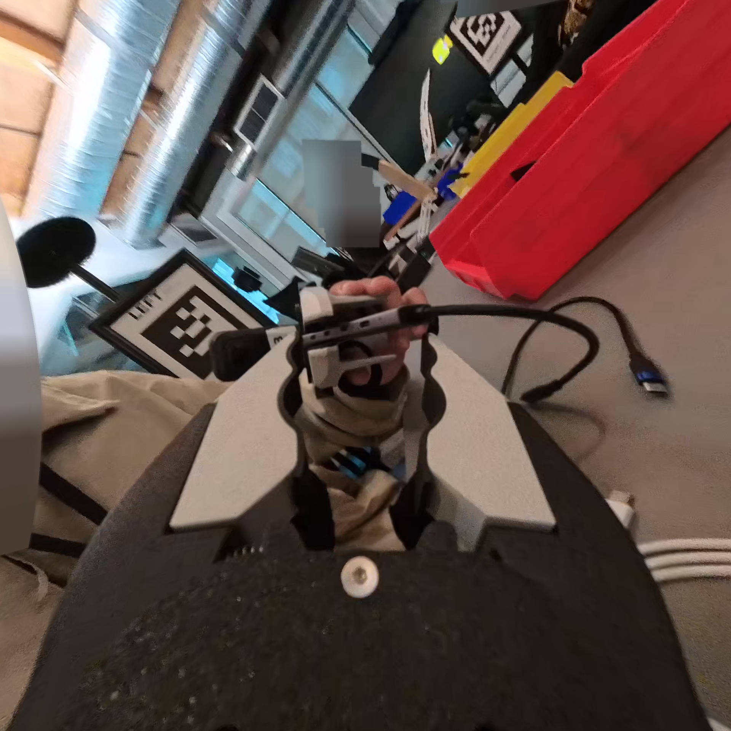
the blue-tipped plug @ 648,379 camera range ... 0.17 m.
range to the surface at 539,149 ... 0.43 m.
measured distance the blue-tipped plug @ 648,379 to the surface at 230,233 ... 5.74 m.
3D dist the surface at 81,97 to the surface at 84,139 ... 0.25 m.
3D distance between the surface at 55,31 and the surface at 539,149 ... 3.70 m.
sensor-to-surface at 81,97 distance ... 2.08 m.
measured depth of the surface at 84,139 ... 2.22 m.
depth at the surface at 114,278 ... 2.94 m.
